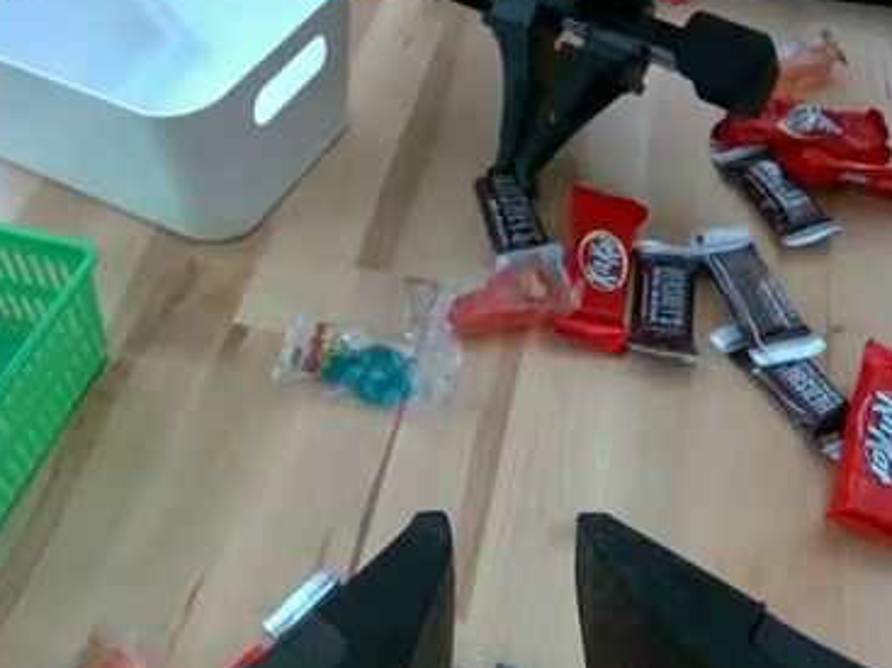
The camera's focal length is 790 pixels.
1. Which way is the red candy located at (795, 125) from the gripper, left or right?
right
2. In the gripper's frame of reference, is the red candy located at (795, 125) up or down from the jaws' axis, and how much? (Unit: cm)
5.5 centimetres up
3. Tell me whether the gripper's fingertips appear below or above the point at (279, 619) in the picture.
above
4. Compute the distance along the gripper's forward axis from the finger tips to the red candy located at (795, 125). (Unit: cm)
33.2 centimetres
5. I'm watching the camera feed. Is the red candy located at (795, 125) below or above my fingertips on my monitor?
above
